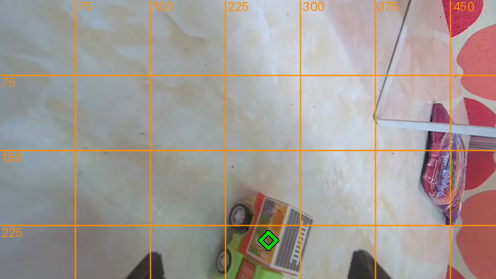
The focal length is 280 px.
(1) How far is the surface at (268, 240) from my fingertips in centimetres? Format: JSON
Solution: {"value_cm": 4.9}
